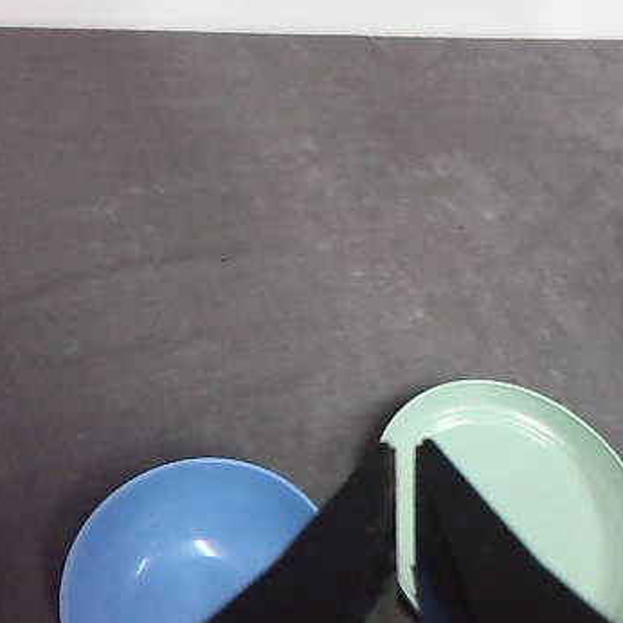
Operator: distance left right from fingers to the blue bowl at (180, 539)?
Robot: 12.6cm left.
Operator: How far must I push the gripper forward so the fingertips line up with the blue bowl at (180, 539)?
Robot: 26.7cm.
